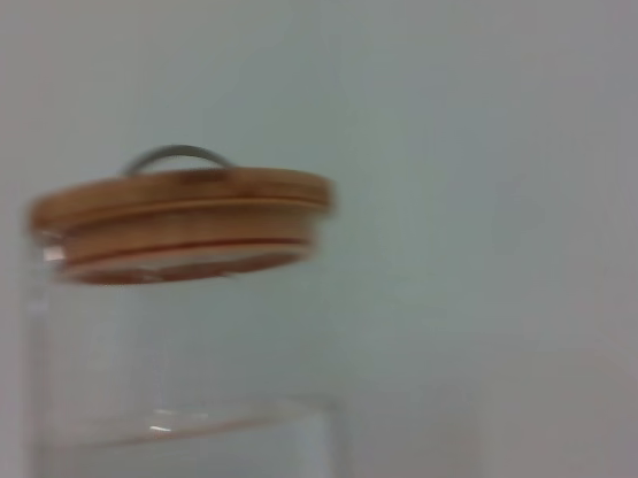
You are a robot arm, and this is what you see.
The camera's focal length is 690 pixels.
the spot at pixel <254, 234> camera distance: 30.2 centimeters
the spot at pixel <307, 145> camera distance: 46.7 centimeters
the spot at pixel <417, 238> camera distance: 46.3 centimeters
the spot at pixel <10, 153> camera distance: 46.5 centimeters
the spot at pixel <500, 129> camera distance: 46.3 centimeters
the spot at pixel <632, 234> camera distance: 44.9 centimeters
